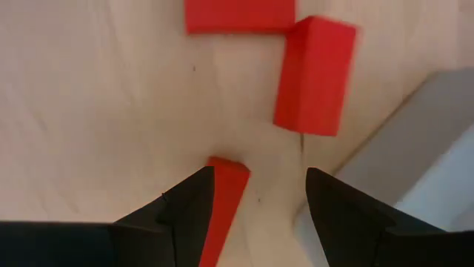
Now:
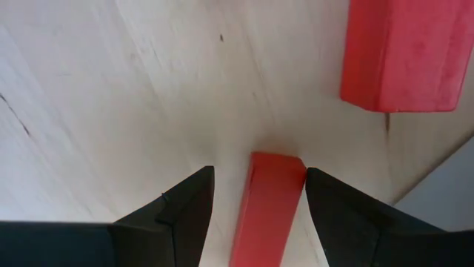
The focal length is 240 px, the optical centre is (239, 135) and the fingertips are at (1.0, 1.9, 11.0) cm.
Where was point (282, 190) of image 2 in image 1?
[229, 191]
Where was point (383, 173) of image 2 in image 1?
[298, 180]
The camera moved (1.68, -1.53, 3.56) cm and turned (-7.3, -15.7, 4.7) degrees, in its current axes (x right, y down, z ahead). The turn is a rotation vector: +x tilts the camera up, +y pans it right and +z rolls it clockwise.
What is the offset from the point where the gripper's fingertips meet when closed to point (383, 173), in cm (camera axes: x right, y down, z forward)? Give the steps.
Match in image 1: (298, 180)
Lens distortion: small
Corrected for the turn = (298, 180) rotated by (7.3, 15.7, -4.7) degrees = (376, 144)
Parallax in y = 144 - 173 = -29 px
Pixels from centre = 144 - 135 = 9 px
Depth = (focal length * move down - pixels from centre * move ahead) / parallax = (240 * (-1.53) - 9 * 3.56) / (-29) = (-367.2 - 32.04) / (-29) = -399.24 / (-29) = 13.8 cm
Right of the camera = (x - centre x) * depth / focal length = (383 - 239) * 13.8 / 240 = 8.3 cm
Down from the camera = (y - centre y) * depth / focal length = (173 - 135) * 13.8 / 240 = 2.2 cm
Offset = (right, down, depth) - fingertips = (8.3, 2.2, 13.8) - (1.0, 1.9, 11.0) = (7.3, 0.3, 2.8) cm
Would the fingertips close on that exact spot? no
